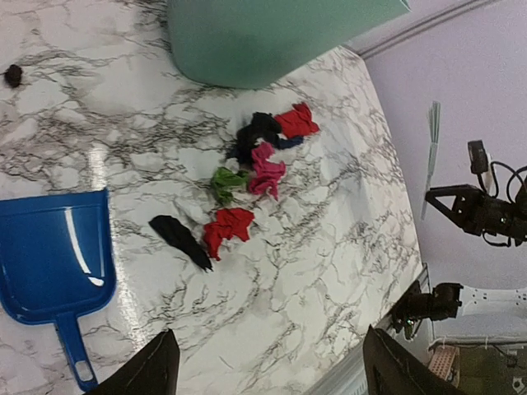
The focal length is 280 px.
Input: If I pad the canvas so the blue dustpan at (58,273) ends up centred, which side needs the extra padding, left or right?
Output: Left
Input: With respect to the dustpan handle at (70,336), does a leftward slide of the gripper in the camera image move it toward it or away from it?
Output: Toward it
